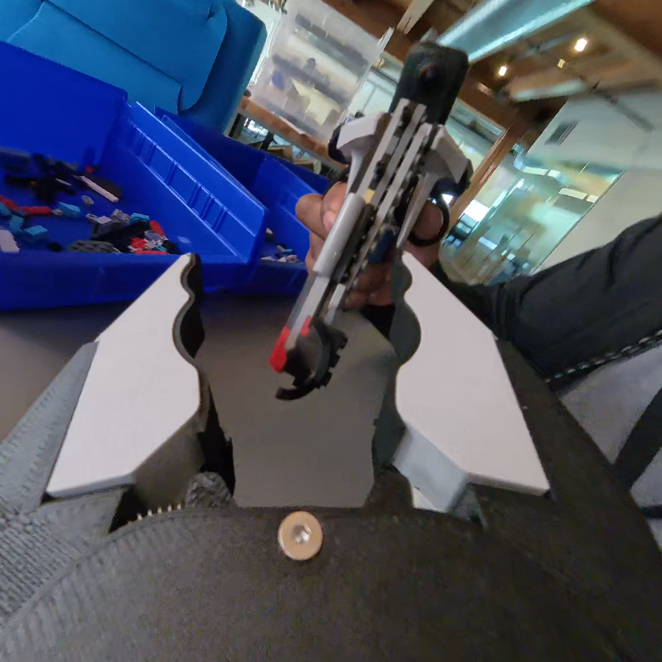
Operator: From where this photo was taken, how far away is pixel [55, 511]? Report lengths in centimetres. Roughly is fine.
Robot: 6 centimetres
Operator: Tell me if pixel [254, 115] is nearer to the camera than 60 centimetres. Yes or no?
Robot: No
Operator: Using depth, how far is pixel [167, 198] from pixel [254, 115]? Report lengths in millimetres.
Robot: 1301 millimetres
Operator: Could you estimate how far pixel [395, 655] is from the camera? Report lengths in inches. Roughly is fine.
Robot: 2 inches
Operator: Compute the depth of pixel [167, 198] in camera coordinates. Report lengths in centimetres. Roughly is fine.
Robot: 37 centimetres
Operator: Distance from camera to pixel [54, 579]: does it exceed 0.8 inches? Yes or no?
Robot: Yes
